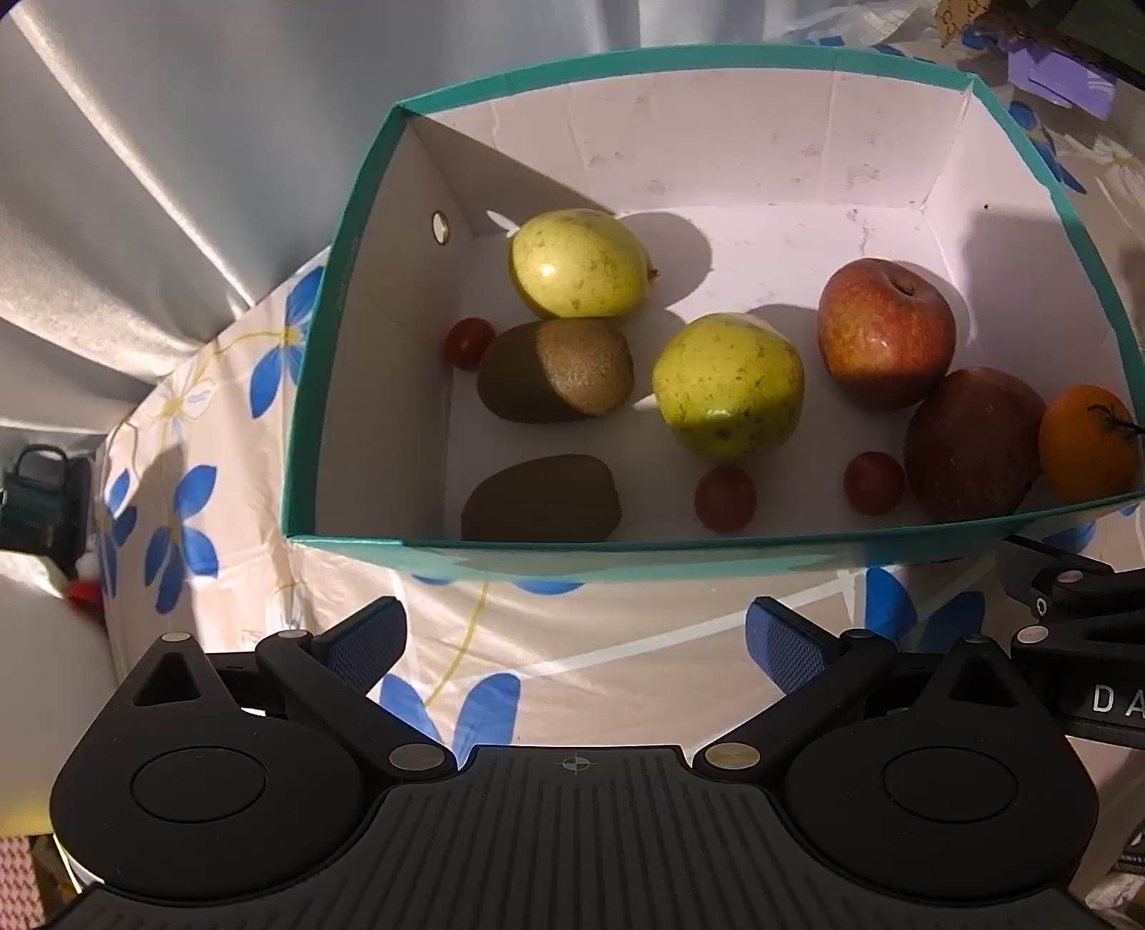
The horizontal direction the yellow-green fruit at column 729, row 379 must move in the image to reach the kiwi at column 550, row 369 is left.
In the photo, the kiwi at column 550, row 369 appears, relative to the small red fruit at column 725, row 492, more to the left.
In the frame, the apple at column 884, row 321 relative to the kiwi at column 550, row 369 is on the right.
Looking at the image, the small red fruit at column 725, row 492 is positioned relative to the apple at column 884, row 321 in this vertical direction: down.
